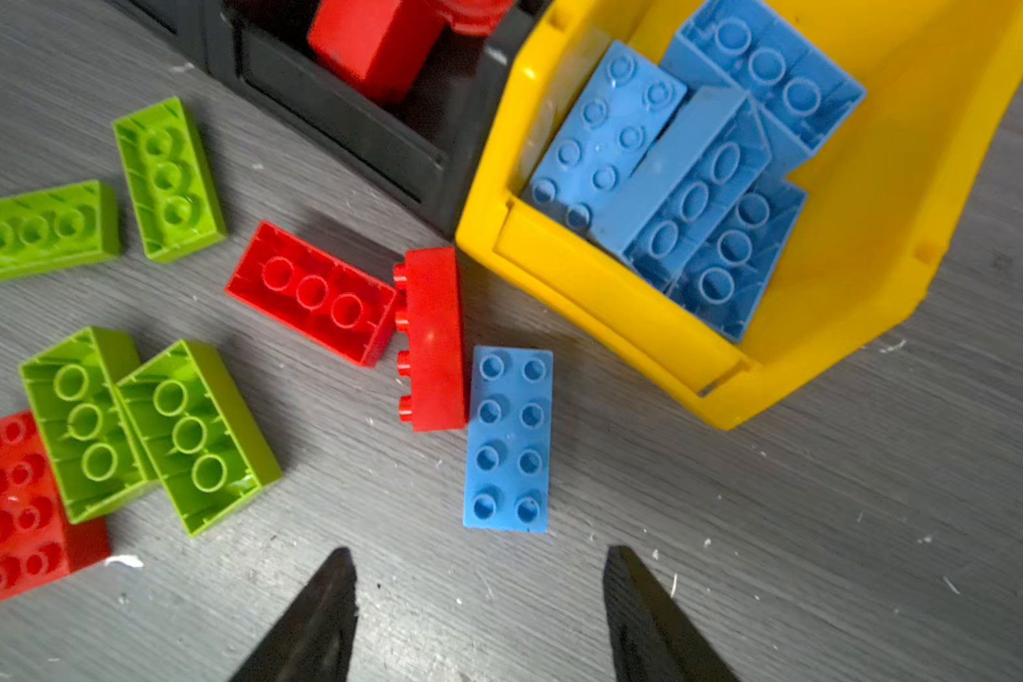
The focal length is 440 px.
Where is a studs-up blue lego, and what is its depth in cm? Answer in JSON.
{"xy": [513, 375], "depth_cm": 17.1}
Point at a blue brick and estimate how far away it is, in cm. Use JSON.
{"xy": [709, 157], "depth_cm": 15.0}
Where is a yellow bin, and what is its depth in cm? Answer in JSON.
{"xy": [927, 5], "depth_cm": 16.4}
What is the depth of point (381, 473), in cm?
18.6
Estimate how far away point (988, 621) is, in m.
0.17
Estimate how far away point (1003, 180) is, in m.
0.20
